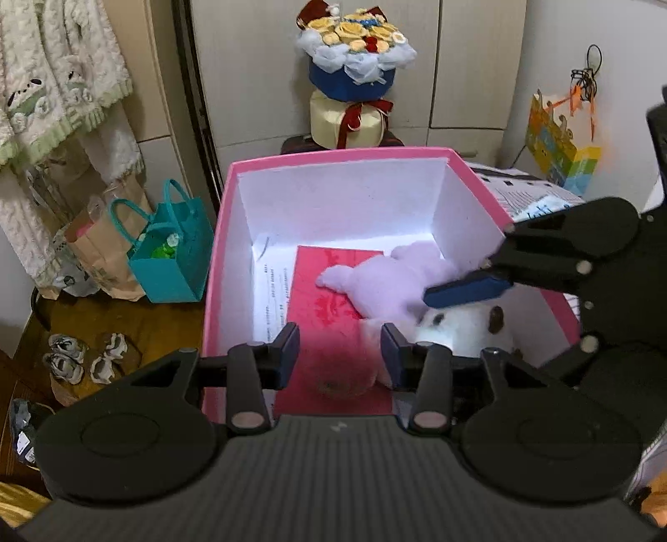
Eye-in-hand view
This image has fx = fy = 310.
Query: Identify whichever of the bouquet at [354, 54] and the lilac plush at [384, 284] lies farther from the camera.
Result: Farther: the bouquet
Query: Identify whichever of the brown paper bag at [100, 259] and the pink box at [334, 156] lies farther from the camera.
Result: Farther: the brown paper bag
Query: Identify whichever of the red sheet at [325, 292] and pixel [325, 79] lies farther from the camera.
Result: Farther: pixel [325, 79]
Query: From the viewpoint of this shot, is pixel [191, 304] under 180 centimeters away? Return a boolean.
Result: true
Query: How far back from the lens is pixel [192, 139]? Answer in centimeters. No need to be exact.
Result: Estimated at 104 centimeters.
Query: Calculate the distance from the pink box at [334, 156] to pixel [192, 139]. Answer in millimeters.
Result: Approximately 1014 millimeters.
